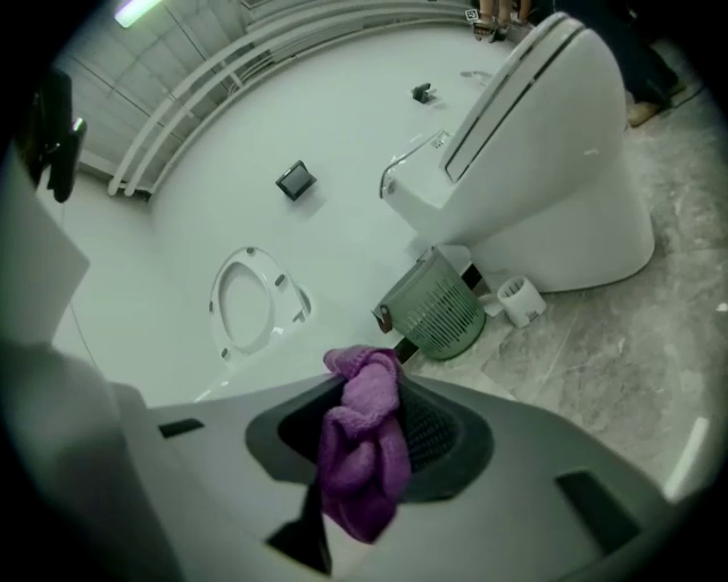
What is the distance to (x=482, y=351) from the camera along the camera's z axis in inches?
17.44

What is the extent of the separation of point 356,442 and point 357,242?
0.81m

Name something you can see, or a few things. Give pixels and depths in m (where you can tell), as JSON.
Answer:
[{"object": "toilet", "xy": [256, 300], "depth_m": 0.481}, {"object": "cloth", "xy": [364, 449]}]

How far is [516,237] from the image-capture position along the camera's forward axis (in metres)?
0.35

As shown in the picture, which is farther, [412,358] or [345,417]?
[412,358]

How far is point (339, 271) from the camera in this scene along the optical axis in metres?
0.81

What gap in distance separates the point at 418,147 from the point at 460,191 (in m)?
0.35

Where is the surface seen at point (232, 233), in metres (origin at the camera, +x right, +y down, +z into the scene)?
(-0.821, -0.334, 0.828)

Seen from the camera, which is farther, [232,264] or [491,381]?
[232,264]

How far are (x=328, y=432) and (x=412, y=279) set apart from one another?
1.455 ft

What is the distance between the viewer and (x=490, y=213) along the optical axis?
1.059ft

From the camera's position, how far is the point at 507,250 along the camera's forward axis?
1.345 feet

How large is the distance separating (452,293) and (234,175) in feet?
4.66

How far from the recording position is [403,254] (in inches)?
31.81

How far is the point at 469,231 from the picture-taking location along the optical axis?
1.399 feet

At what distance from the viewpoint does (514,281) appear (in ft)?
1.35

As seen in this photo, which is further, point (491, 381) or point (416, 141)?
point (416, 141)

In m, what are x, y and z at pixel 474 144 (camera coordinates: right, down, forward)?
(0.185, -0.258, 0.222)
